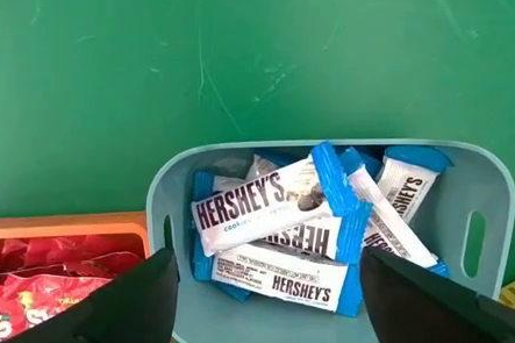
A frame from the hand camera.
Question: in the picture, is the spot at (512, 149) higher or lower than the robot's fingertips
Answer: Higher

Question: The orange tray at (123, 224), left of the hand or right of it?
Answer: Left

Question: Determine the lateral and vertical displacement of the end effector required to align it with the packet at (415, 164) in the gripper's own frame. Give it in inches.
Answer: Right: 3.1 in / up: 0.4 in

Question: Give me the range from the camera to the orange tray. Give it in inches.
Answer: 6.9 in

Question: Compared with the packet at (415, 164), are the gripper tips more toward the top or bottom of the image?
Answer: Bottom

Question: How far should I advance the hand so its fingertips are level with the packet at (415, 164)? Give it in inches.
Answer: 3.4 in

